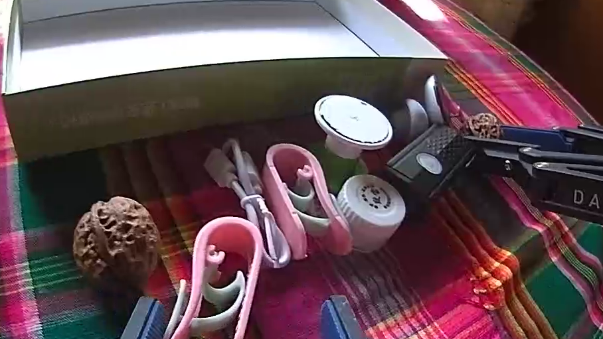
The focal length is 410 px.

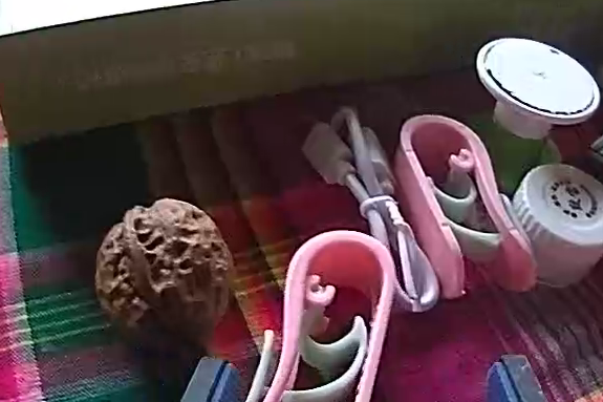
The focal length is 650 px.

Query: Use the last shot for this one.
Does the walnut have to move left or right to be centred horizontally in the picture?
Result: right
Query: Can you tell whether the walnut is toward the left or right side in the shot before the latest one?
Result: left
